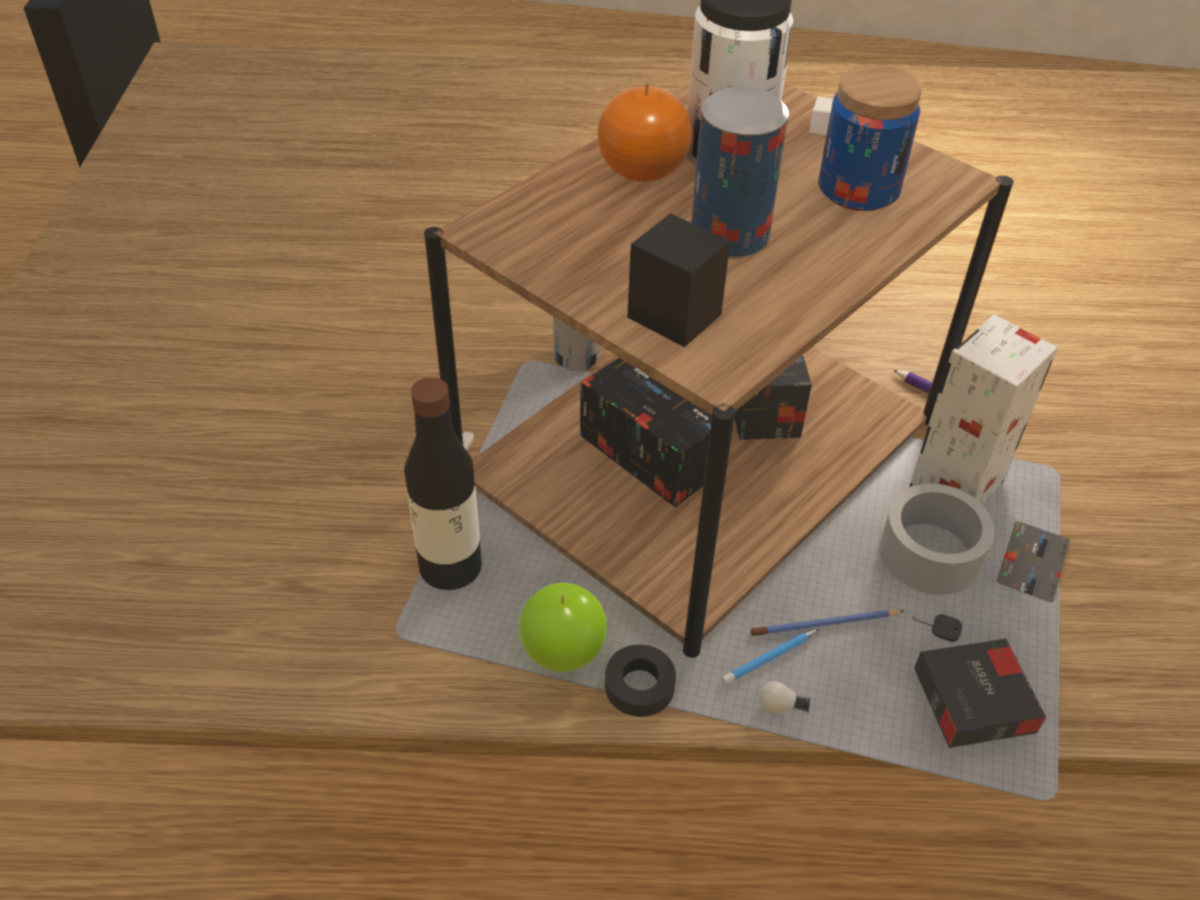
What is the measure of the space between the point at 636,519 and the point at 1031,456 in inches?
17.03

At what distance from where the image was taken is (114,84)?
2374 mm

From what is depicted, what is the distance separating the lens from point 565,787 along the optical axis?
1979mm

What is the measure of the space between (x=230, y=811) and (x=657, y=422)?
1.22 meters

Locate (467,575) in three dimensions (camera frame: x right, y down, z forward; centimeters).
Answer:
(-12.4, 11.7, 108.9)

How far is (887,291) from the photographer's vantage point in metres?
1.42

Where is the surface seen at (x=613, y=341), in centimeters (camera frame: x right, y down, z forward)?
(1.0, -8.2, 88.3)

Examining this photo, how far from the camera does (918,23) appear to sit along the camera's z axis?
377.9 cm

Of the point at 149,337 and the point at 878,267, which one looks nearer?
the point at 878,267

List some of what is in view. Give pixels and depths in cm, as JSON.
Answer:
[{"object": "key", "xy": [943, 626], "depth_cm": 107.3}]

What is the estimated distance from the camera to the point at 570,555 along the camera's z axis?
1.12 metres

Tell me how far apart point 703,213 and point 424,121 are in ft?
2.78

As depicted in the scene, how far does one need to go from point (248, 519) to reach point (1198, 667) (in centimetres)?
90.2

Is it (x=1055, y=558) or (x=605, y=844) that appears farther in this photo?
(x=605, y=844)

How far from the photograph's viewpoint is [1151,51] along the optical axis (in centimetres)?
371.0

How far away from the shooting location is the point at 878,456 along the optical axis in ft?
3.97

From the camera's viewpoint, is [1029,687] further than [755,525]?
No

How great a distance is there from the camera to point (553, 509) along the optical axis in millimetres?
1152
